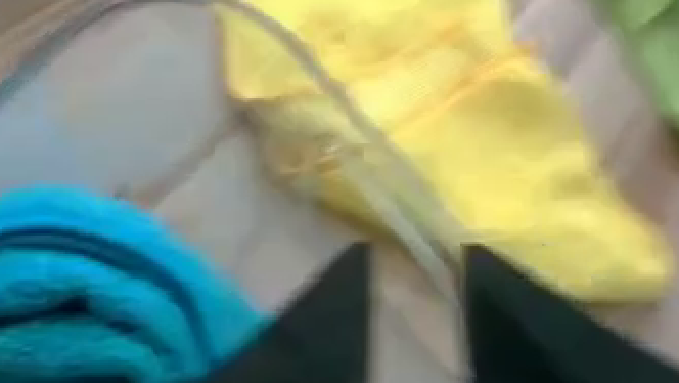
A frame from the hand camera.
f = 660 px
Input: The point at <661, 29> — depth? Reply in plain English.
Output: About 405 millimeters.
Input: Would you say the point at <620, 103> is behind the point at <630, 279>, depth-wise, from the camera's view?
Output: Yep.
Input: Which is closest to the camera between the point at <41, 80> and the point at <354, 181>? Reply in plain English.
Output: Closer: the point at <41, 80>
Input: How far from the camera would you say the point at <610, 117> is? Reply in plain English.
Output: 361 millimeters from the camera.
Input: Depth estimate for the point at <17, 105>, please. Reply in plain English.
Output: Maybe 218 millimeters.
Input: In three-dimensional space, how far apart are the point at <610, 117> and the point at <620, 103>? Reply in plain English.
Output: approx 17 millimeters
